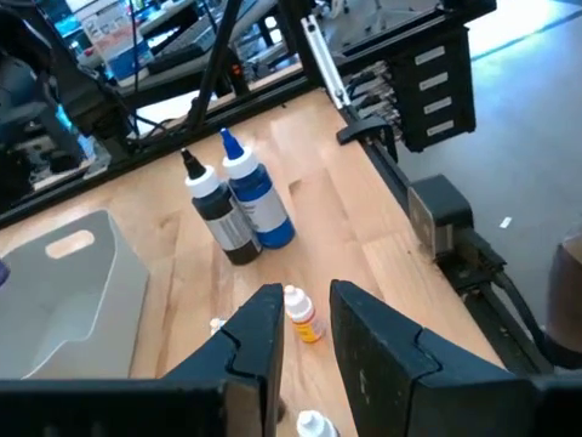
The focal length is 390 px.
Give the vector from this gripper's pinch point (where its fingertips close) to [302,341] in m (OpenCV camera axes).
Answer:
(0.005, 0.067, 0.169)

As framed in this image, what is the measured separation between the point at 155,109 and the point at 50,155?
0.629m

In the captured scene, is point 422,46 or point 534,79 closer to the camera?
point 422,46

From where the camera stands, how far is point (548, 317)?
2.699 ft

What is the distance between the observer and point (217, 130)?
2.149ft

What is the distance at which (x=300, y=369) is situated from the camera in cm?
26.3

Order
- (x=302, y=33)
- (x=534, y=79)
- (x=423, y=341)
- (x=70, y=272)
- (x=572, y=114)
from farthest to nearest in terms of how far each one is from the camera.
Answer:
(x=534, y=79) → (x=572, y=114) → (x=302, y=33) → (x=70, y=272) → (x=423, y=341)

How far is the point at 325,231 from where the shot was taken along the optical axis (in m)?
0.364

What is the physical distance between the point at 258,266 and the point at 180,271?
0.093m

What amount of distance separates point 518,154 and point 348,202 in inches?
57.62

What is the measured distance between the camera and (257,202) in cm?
33.9

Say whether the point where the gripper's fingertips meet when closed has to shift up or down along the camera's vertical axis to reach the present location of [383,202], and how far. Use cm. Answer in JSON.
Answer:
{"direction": "up", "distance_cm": 3.5}

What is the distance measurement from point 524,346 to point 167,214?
408 mm

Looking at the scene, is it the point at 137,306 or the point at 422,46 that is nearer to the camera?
the point at 137,306

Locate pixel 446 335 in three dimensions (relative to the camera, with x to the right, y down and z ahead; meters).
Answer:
(0.095, 0.072, 0.246)

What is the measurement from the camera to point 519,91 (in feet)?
6.268

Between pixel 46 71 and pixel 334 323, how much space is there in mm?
437

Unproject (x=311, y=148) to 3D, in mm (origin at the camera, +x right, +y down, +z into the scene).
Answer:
(24, -87, 494)

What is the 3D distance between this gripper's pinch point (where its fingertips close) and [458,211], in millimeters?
175

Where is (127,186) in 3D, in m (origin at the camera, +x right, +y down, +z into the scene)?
(-0.269, -0.053, 0.631)

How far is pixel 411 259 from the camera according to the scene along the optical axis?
0.992ft

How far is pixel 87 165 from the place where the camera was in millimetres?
712

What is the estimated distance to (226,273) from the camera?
36.8 centimetres

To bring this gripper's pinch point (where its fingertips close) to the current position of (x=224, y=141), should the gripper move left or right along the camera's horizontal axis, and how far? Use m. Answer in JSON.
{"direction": "left", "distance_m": 0.058}

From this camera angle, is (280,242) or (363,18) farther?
(363,18)

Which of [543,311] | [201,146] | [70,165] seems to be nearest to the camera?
[70,165]

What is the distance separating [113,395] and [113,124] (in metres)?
0.696
